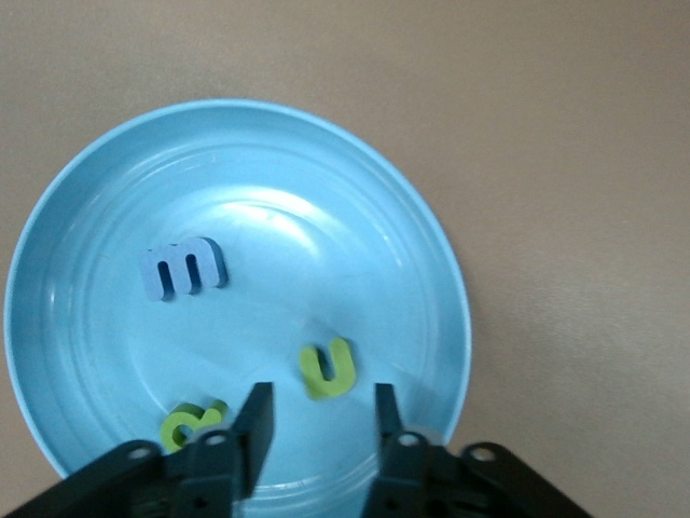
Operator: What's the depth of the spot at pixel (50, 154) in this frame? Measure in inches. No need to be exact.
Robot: About 8 in.
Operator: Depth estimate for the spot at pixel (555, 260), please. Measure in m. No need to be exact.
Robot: The camera is 0.19 m from the spot at pixel (555, 260).
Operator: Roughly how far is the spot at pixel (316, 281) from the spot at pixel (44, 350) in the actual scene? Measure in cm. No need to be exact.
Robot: roughly 13 cm
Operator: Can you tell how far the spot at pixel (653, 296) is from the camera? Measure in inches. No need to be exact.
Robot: Approximately 7 in.
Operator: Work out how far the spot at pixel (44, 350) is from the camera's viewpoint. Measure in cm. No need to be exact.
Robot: Approximately 18 cm.
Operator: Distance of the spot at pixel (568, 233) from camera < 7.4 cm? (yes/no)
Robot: No
